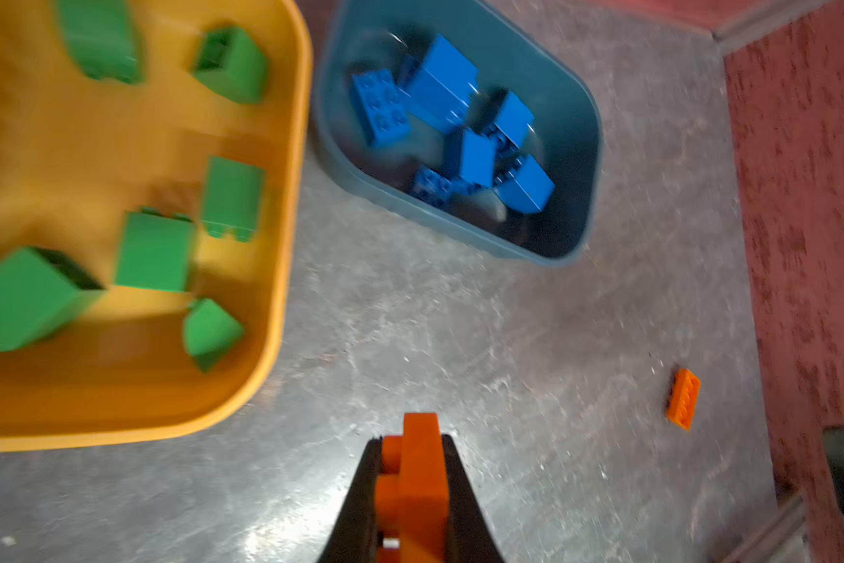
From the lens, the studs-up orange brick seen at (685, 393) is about 16in away.
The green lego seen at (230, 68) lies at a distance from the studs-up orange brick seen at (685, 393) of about 23in.
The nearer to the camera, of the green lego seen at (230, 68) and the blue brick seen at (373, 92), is the green lego.
